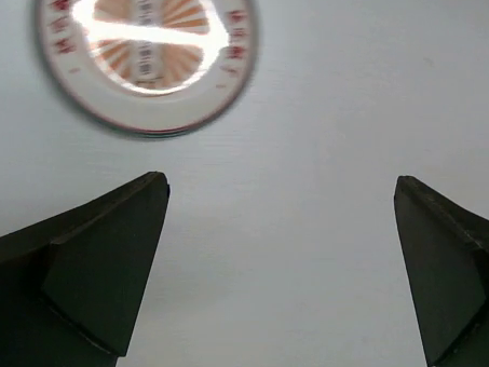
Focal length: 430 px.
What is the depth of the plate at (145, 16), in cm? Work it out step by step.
Real span ≈ 18.3 cm
Edge pixels: (35, 26), (256, 26)
Apparent span = 256 − 35 = 221 px
Depth = focal length × real span ÷ apparent span = 430 × 18.3 ÷ 221 = 35.6 cm
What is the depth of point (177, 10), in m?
0.370
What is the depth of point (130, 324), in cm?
12.1
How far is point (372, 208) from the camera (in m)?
0.475
